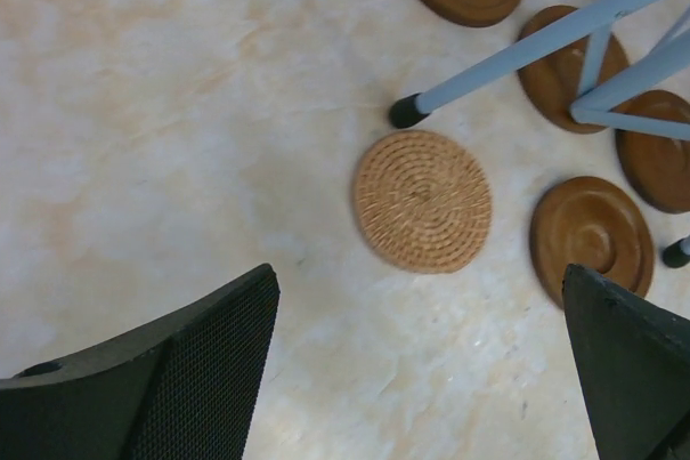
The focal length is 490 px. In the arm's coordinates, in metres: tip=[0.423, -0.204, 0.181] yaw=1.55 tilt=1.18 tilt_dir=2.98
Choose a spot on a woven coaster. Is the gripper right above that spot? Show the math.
Woven coaster: at (423, 201)
Going straight down, the gripper lands at: (327, 317)
Offset right in the image ≈ 0.058 m
Offset up in the image ≈ 0.078 m
Image right, in the arm's axes = (cos(yaw), sin(yaw)) = (cos(1.55), sin(1.55)) = (0.021, 1.000)
Image up, in the arm's axes = (-sin(yaw), cos(yaw)) = (-1.000, 0.021)
Move = offset right · image right + offset up · image up = 0.058 · (0.021, 1.000) + 0.078 · (-1.000, 0.021) = (-0.077, 0.060) m
New position = tip + move = (0.423, -0.204) + (-0.077, 0.060) = (0.346, -0.144) m
Length of the move = √((-0.077)² + 0.060²) = 0.098 m
Lined up (within 0.02 m)? 0.098 ≥ 0.02, so no
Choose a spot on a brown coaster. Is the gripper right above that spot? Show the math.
Brown coaster: at (591, 234)
Going straight down, the gripper lands at: (327, 317)
Offset right in the image ≈ 0.194 m
Offset up in the image ≈ 0.068 m
Image right, in the arm's axes = (cos(yaw), sin(yaw)) = (cos(1.55), sin(1.55)) = (0.021, 1.000)
Image up, in the arm's axes = (-sin(yaw), cos(yaw)) = (-1.000, 0.021)
Move = offset right · image right + offset up · image up = 0.194 · (0.021, 1.000) + 0.068 · (-1.000, 0.021) = (-0.064, 0.195) m
New position = tip + move = (0.423, -0.204) + (-0.064, 0.195) = (0.359, -0.009) m
Length of the move = √((-0.064)² + 0.195²) = 0.205 m
Lined up (within 0.02 m)? 0.205 ≥ 0.02, so no
